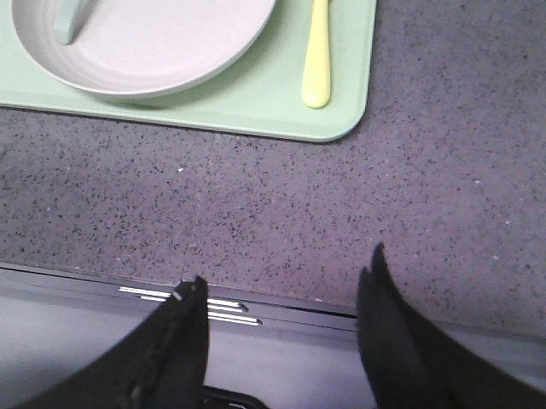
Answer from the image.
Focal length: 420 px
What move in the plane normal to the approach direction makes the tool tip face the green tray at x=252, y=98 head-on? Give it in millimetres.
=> 19 millimetres left and 25 millimetres up should do it.
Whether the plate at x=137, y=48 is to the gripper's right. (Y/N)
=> N.
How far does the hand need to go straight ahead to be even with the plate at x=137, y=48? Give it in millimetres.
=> Estimated 281 millimetres.
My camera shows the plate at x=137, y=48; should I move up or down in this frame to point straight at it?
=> The answer is up.
